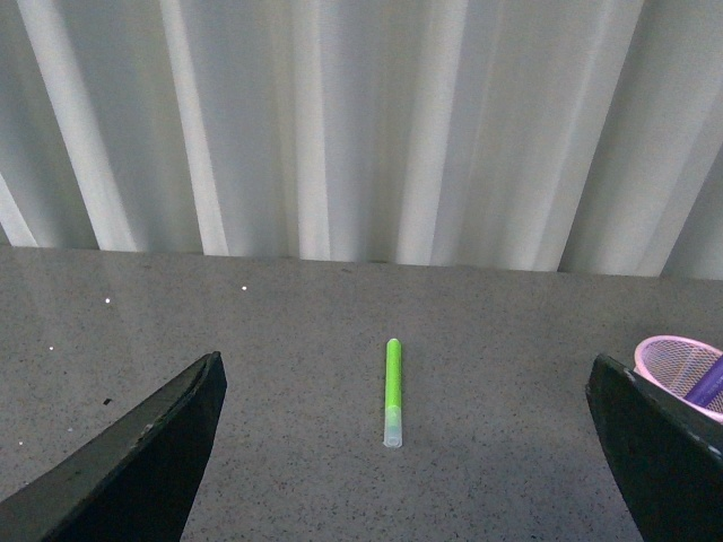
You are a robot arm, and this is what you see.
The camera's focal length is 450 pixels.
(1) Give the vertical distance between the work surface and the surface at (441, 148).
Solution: The surface at (441, 148) is 7.2 in above the work surface.
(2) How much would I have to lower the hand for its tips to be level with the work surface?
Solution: The tool tip's height over the work surface is 10.4 in.
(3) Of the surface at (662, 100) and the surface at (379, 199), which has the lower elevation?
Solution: Of the surface at (662, 100) and the surface at (379, 199), the surface at (379, 199) is lower.
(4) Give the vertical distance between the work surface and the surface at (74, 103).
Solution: Relative to the work surface, the height of the surface at (74, 103) is 8.6 in.
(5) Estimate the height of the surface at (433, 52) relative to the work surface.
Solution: Measured up from the work surface, the surface at (433, 52) is at 11.4 in.
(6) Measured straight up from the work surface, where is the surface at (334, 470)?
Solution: Relative to the work surface, the height of the surface at (334, 470) is 0.0 in.
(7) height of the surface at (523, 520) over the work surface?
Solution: Relative to the work surface, the height of the surface at (523, 520) is 0.0 in.
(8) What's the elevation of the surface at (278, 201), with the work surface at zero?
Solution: Measured up from the work surface, the surface at (278, 201) is at 2.9 in.
